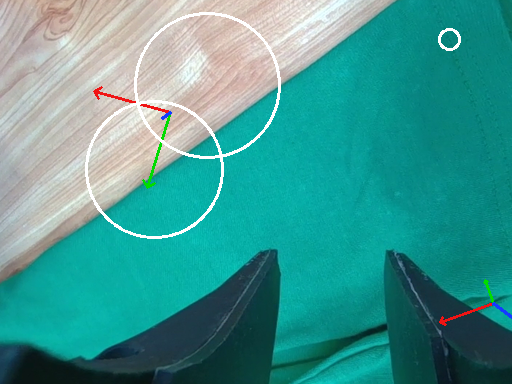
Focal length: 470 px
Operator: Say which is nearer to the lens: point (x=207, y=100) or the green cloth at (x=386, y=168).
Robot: green cloth at (x=386, y=168)
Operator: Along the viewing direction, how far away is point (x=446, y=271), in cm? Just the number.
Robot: 17.9
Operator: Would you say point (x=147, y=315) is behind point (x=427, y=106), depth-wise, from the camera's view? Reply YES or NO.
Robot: YES
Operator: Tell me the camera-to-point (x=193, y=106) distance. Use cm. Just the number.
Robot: 24.2
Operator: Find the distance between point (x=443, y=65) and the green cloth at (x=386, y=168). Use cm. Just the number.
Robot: 4.8
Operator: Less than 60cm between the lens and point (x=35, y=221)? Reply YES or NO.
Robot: YES
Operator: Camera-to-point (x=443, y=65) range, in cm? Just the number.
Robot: 17.6
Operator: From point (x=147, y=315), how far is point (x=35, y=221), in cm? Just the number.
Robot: 9.5
